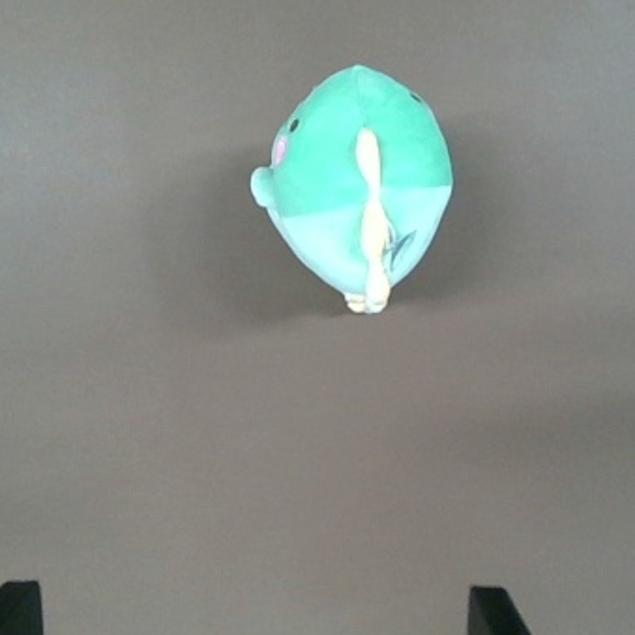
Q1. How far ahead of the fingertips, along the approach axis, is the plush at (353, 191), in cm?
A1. 23.5 centimetres

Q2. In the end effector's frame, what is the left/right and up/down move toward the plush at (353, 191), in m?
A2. 0.036 metres right, then 0.112 metres up

